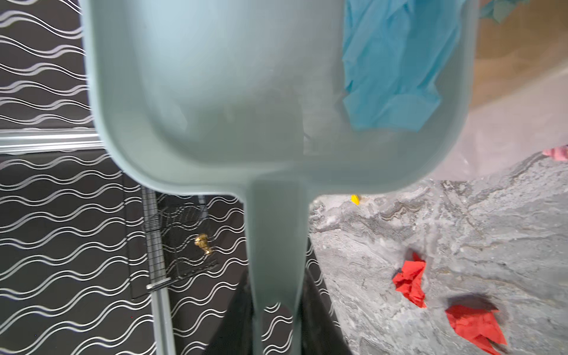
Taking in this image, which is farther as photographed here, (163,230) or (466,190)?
(163,230)

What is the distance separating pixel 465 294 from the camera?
0.950 ft

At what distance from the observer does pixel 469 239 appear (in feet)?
0.913

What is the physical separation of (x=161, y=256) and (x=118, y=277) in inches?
3.14

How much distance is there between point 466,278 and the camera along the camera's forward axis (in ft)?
0.940

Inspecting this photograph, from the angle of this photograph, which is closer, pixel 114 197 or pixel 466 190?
pixel 466 190

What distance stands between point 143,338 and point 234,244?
24.2 centimetres

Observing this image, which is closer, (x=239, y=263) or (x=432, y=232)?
(x=432, y=232)

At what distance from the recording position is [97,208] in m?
0.449

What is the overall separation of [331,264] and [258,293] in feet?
1.667

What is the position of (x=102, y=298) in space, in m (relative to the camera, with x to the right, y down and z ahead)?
(-0.347, 0.242, 0.390)

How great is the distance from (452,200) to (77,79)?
691mm

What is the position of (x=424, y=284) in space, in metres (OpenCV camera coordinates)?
(0.245, 0.186, 0.335)

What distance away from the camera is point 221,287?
491 millimetres

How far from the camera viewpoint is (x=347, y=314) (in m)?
0.493

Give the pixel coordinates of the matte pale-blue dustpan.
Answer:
[215,92]

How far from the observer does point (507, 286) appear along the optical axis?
25.2cm

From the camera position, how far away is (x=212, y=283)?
0.487m
